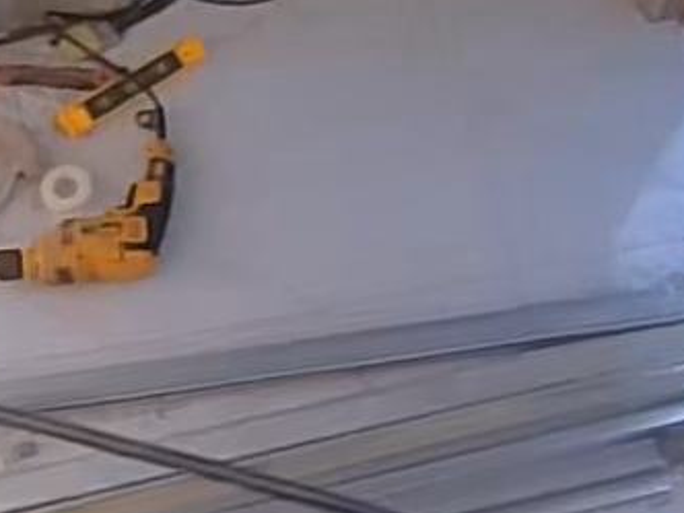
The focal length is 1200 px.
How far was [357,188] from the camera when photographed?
1488 mm

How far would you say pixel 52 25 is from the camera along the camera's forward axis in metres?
1.687

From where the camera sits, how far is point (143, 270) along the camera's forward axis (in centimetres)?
151.9

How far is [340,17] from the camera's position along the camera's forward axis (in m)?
1.769

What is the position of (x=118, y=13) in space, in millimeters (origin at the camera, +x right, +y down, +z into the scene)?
(-318, -345, 1681)

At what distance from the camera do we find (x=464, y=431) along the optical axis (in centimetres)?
148.2

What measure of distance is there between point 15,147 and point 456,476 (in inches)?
28.45

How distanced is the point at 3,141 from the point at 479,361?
694 millimetres

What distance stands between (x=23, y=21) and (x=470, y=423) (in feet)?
2.793

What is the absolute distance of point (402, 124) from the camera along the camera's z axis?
147.4 cm

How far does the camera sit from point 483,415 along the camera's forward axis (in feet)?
4.857

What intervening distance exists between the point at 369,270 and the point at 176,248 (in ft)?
0.826

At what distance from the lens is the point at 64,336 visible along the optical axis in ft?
4.885

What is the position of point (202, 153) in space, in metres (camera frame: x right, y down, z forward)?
(-0.183, -0.135, 1.563)

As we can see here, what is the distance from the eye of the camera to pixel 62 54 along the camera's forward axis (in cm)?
167.4

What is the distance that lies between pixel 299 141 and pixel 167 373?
33.6 centimetres

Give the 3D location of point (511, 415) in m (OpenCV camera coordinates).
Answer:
(0.201, 0.190, 1.474)
